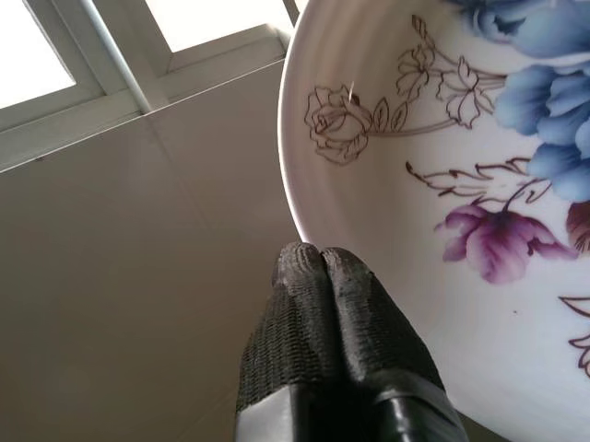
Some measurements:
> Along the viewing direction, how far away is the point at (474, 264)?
Estimated at 12.8 cm.
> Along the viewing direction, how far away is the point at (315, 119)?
Estimated at 14.2 cm.
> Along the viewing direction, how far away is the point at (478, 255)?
Estimated at 12.7 cm.
